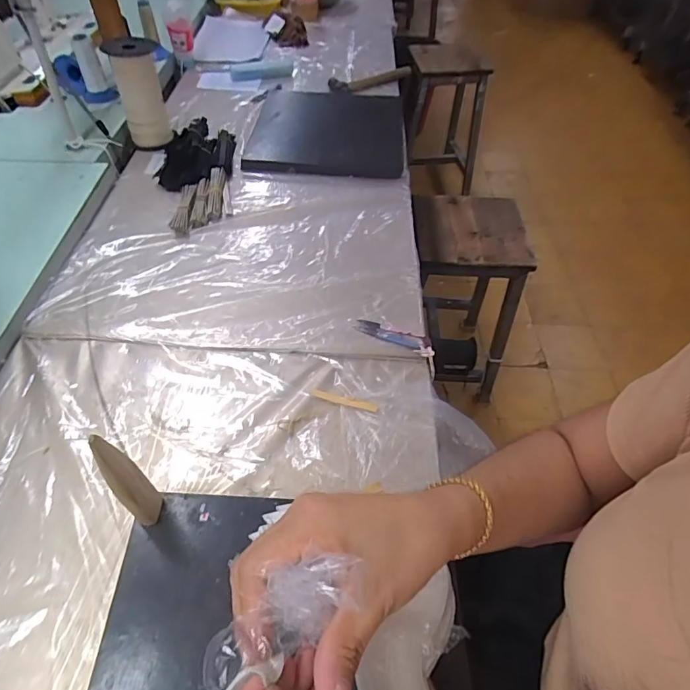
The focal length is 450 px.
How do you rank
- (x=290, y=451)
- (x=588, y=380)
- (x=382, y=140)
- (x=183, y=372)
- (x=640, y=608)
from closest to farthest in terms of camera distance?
(x=640, y=608) → (x=290, y=451) → (x=183, y=372) → (x=382, y=140) → (x=588, y=380)

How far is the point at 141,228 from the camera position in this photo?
717 mm

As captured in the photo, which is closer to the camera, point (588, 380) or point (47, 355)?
point (47, 355)

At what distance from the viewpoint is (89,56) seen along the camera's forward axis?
0.891 metres

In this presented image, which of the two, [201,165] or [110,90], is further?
[110,90]

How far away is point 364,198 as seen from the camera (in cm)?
80.4

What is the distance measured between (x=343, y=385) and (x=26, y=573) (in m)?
0.367

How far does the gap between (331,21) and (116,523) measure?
4.655 feet

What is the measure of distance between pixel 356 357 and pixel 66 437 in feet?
1.134

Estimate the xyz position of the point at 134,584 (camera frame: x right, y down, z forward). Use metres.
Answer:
(-0.184, 0.209, 0.377)

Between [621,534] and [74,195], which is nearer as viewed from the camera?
[621,534]

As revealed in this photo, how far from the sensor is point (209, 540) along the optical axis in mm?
406

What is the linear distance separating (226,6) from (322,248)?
1060 millimetres

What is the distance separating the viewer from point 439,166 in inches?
79.97

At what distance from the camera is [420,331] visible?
1.946 feet

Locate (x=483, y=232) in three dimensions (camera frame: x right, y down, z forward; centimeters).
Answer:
(32.6, -26.5, 111.2)

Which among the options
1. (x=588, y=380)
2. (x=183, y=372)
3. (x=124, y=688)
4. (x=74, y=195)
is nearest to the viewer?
(x=124, y=688)

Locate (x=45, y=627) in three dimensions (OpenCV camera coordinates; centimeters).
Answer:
(-26.1, 24.6, 36.9)

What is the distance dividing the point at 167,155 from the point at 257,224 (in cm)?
21.7

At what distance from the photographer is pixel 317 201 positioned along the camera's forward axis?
2.575 ft

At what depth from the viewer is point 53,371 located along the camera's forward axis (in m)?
0.524

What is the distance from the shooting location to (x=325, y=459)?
0.483 meters

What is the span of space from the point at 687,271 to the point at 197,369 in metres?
1.987
